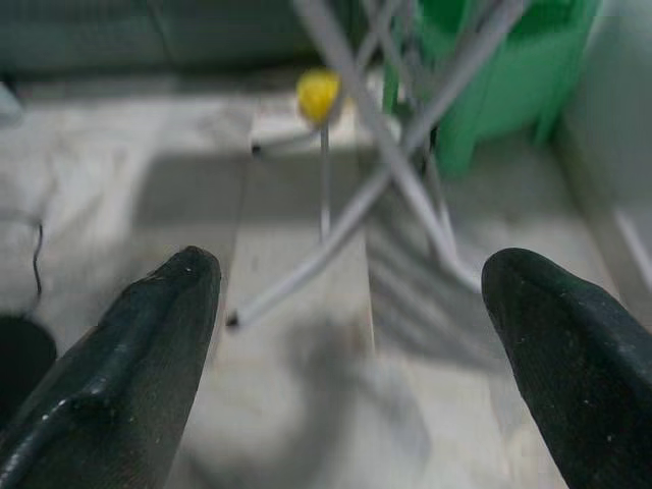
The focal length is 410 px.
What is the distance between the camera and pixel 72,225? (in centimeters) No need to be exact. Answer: Maybe 95 centimeters.
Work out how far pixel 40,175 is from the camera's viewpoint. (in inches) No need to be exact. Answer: I'd say 41 inches.
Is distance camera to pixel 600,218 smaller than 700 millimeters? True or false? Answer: False
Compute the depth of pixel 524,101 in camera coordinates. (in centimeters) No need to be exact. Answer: 91 centimeters from the camera.
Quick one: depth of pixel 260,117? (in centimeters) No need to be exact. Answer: Approximately 114 centimeters.
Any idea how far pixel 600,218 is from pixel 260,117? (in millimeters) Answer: Roughly 859 millimeters in a straight line.
